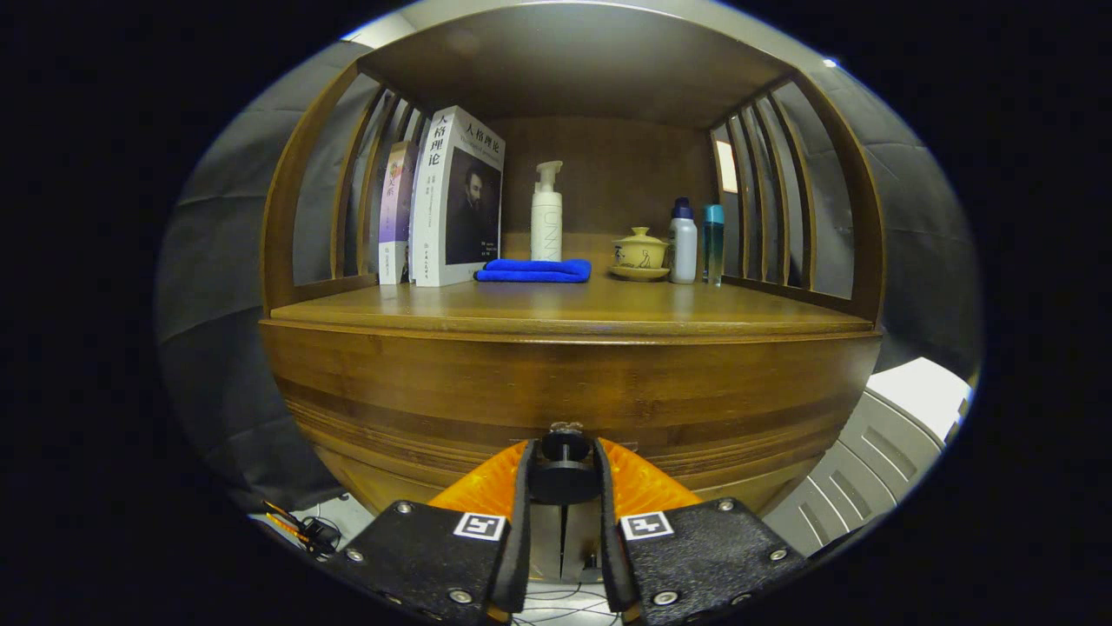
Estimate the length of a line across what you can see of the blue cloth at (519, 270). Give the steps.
Actual size ≈ 13.4 cm
Edges: (479, 270), (590, 270)
Size in pixels = 590 - 479 = 111 px
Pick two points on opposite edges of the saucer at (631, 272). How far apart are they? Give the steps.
Actual size ≈ 7.6 cm
Edges: (610, 272), (666, 275)
Size in pixels = √((666 - 610)² + (275 - 272)²) = 56 px
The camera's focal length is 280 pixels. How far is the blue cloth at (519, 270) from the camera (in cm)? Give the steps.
Depth = focal length · actual size / size in pixels = 280 · 13.4 / 111 = 33.8 cm
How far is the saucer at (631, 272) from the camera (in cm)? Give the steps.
Depth = focal length · actual size / size in pixels = 280 · 7.6 / 56 = 38.0 cm
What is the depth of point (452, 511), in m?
0.063
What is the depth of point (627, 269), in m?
0.355
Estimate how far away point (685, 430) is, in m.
0.149
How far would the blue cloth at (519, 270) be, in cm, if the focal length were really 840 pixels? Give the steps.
Depth = focal length · actual size / size in pixels = 840 · 13.4 / 111 = 101.4 cm
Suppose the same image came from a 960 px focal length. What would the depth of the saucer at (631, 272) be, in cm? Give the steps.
Depth = focal length · actual size / size in pixels = 960 · 7.6 / 56 = 130.3 cm
